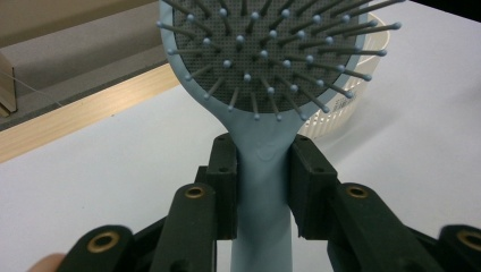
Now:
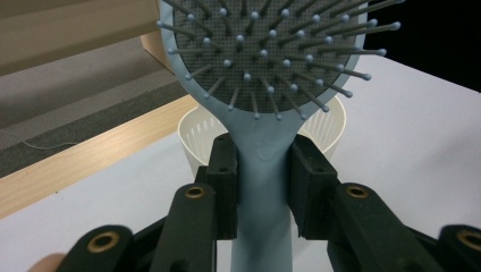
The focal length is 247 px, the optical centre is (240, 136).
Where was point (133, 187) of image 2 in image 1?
[181, 111]
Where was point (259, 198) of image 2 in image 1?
moved
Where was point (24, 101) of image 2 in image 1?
[54, 65]
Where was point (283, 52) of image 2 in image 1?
moved
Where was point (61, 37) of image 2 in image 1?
out of view
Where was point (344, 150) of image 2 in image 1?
[378, 85]
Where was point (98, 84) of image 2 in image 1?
[121, 50]
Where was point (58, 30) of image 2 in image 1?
out of view
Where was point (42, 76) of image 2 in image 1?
[68, 42]
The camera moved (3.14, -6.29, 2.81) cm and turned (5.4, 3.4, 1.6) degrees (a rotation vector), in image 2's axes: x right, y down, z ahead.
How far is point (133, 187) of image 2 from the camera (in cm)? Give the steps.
In image 1: (181, 111)
Lens distortion: small
Without the rotation = (181, 111) rotated by (-5.4, -3.4, -1.6) degrees = (165, 136)
Parallax in y = 136 - 187 = -51 px
Pixels from centre = 136 - 136 = 0 px
Depth = (focal length * move down - pixels from centre * move ahead) / parallax = (247 * (-6.29) - 0 * 2.81) / (-51) = (-1553.63 - 0) / (-51) = -1553.63 / (-51) = 30.5 cm
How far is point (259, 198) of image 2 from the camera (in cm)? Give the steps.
In image 1: it moved, so can't triangulate
Depth ~ 9.3 cm
